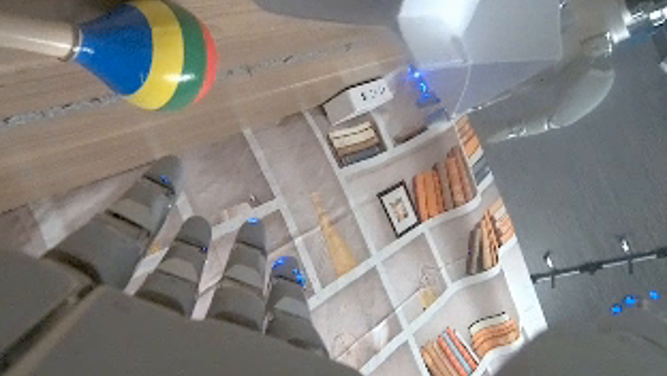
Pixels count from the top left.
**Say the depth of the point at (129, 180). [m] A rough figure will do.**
Roughly 0.62 m from the viewpoint.

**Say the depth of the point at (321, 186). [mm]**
Looks like 858 mm.

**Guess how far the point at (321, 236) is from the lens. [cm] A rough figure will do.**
The camera is 82 cm from the point at (321, 236).

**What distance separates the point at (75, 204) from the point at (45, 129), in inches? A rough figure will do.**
About 9 in.

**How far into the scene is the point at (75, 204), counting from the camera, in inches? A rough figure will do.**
Roughly 22 in.

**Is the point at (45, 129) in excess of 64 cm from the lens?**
No.

